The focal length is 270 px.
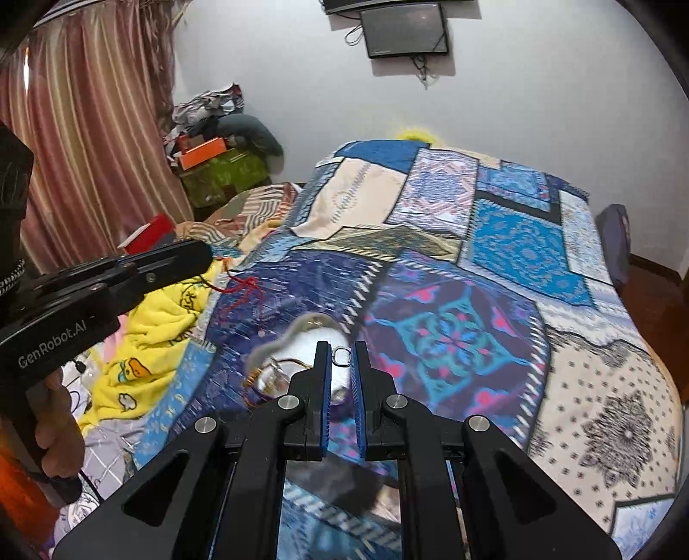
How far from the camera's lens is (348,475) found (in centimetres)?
17.1

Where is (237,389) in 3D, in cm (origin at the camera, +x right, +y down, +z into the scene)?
(-9.9, 10.4, 23.8)

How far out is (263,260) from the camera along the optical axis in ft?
1.242

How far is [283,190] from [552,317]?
0.995 meters

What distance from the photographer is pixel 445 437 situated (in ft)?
0.205

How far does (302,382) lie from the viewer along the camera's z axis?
0.298 feet

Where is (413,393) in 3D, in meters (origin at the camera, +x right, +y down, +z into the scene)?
(0.067, 0.094, 0.212)

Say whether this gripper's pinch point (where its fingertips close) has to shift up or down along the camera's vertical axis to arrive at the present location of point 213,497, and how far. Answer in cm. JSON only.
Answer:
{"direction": "down", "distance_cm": 2.0}

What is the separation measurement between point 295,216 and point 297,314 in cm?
32.9

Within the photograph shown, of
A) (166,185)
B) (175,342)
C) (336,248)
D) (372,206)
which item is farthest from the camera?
(166,185)

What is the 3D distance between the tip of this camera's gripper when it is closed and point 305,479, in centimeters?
12.7

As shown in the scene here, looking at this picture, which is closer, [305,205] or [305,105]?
[305,205]

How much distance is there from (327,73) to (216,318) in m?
1.424

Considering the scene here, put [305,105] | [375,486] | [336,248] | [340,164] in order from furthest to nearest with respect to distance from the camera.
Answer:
[305,105], [340,164], [336,248], [375,486]

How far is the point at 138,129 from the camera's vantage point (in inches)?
46.00

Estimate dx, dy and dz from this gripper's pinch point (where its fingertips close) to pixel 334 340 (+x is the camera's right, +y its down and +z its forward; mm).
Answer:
(-3, 16, 118)

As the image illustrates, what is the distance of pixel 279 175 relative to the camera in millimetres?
1729

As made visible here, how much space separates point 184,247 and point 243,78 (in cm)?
182.9

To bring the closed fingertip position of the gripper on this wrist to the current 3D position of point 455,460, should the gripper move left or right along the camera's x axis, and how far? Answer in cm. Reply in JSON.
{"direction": "right", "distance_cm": 3.3}

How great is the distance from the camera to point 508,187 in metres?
0.501

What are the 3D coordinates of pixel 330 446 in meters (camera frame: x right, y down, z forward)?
(-0.004, 0.133, 0.190)

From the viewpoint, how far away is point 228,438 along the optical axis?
6.5cm

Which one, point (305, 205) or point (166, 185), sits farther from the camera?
point (166, 185)

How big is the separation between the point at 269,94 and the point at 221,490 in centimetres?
180.8

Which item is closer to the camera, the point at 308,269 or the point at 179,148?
the point at 308,269

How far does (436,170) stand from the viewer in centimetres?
59.1

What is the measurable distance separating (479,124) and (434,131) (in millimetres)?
240
